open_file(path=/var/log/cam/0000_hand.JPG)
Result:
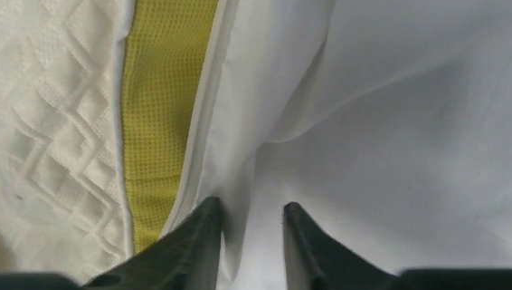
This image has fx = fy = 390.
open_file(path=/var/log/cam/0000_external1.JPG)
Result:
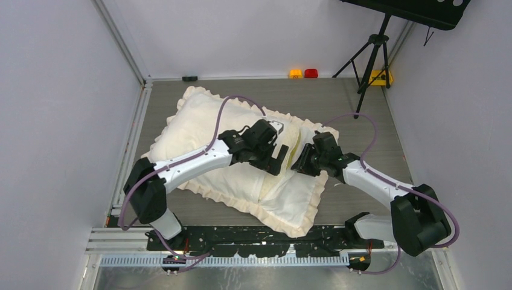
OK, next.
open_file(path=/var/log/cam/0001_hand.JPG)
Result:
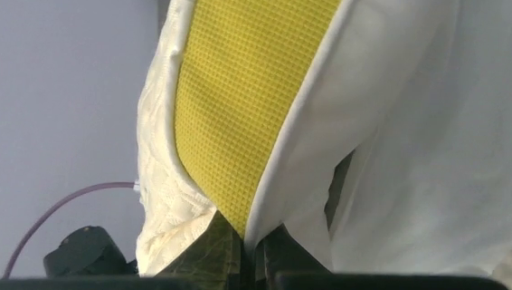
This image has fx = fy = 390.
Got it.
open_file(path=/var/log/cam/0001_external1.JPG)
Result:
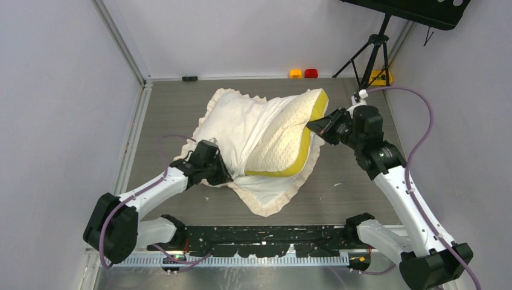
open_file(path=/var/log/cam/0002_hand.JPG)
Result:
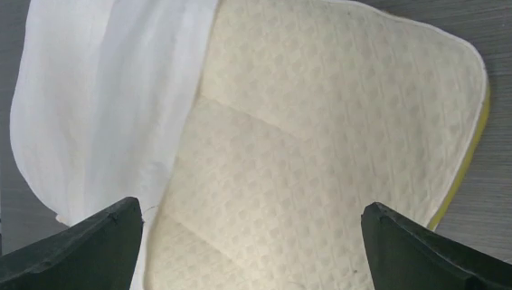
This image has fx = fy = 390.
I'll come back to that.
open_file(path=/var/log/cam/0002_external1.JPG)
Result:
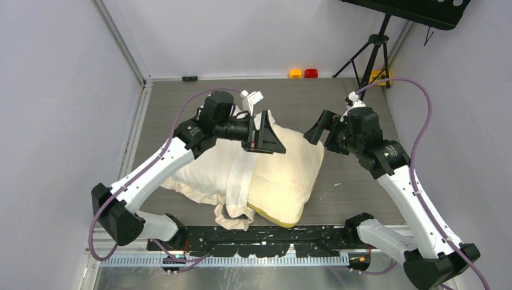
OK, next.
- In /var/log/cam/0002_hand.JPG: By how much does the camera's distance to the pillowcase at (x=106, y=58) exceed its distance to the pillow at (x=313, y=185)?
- The pillowcase at (x=106, y=58) is 9.0 cm farther back.
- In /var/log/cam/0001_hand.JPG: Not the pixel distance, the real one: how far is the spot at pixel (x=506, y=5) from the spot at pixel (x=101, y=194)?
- That's roughly 80.3 cm.
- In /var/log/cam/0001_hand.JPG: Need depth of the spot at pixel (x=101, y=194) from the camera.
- 84.2 cm or so.
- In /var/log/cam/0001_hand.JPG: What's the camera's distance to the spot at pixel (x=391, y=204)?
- The camera is 23.7 cm from the spot at pixel (x=391, y=204).
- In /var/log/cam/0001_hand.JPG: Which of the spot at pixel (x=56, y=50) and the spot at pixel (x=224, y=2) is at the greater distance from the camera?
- The spot at pixel (x=56, y=50) is more distant.
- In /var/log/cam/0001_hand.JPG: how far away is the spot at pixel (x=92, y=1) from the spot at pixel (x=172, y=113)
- That's roughly 88.4 cm.
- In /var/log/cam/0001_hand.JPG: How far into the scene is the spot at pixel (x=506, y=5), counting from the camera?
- 22.8 cm, roughly.
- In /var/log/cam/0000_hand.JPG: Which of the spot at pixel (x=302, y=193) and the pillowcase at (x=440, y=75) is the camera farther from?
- Looks like the spot at pixel (x=302, y=193).
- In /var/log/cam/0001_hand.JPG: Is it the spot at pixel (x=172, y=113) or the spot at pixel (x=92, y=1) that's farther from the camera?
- That's the spot at pixel (x=92, y=1).
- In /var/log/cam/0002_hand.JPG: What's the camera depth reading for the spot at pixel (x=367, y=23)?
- Looks like 27.6 cm.
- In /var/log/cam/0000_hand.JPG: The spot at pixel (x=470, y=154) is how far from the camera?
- The spot at pixel (x=470, y=154) sits about 12.7 cm away.
